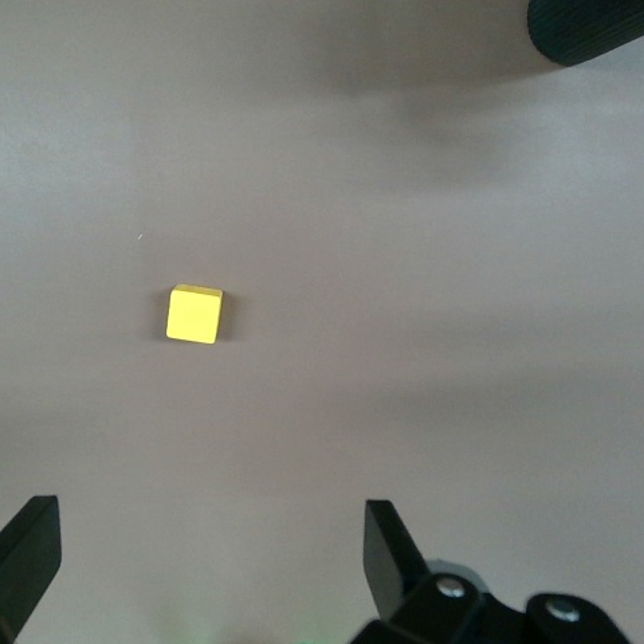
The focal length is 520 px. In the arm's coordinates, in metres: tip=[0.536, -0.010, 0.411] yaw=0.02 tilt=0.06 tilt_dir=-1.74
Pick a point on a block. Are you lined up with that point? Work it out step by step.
Block: pixel (195, 313)
Spot straight below the gripper: (242, 311)
Gap right in the image ≈ -0.046 m
Gap up in the image ≈ 0.007 m
Image right, in the arm's axes = (cos(yaw), sin(yaw)) = (cos(0.02), sin(0.02)) = (1.000, 0.020)
Image up, in the arm's axes = (-sin(yaw), cos(yaw)) = (-0.020, 1.000)
Move = gap right × image right + gap up × image up = -0.046 × (1.000, 0.020) + 0.007 × (-0.020, 1.000) = (-0.046, 0.006) m
Goal = tip + move = (0.536, -0.010) + (-0.046, 0.006) = (0.490, -0.004) m
Length of the move = √((-0.046)² + 0.006²) = 0.046 m
Lined up (within 0.02 m)? 0.046 ≥ 0.02, so no
